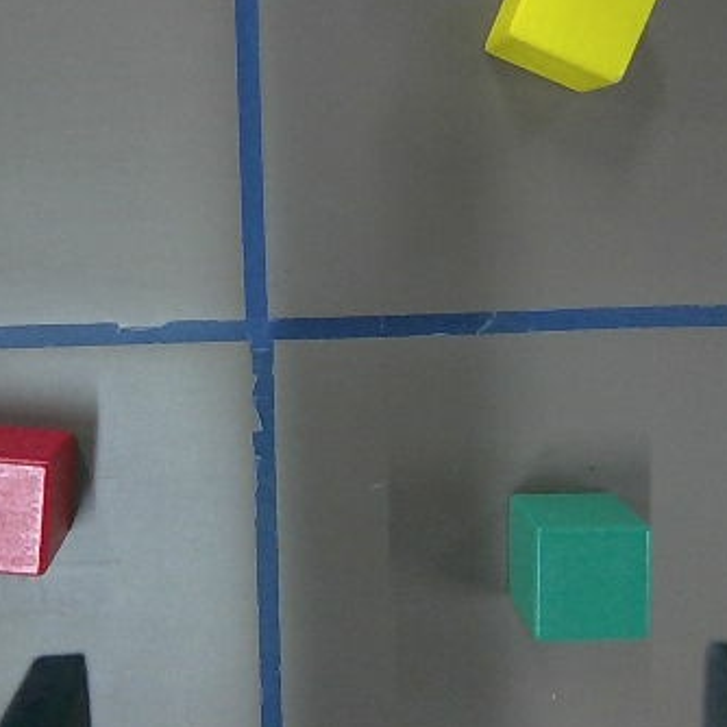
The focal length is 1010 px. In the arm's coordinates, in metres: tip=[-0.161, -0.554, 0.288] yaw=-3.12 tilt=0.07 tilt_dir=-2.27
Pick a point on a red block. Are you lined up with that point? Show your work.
Red block: at (3, 484)
Where the gripper would land: (311, 398)
Error right in the image ≈ -0.126 m
Error up in the image ≈ -0.023 m
Image right, in the arm's axes = (cos(yaw), sin(yaw)) = (cos(-3.12), sin(-3.12)) = (-1.000, -0.022)
Image up, in the arm's axes = (-sin(yaw), cos(yaw)) = (0.022, -1.000)
Move = error right × image right + error up × image up = -0.126 × (-1.000, -0.022) + (-0.023) × (0.022, -1.000) = (0.125, 0.026) m
Goal = tip + move = (-0.161, -0.554) + (0.125, 0.026) = (-0.036, -0.528) m
Length of the move = √(0.125² + 0.026²) = 0.128 m
Lined up (within 0.02 m)? 0.128 ≥ 0.02, so no
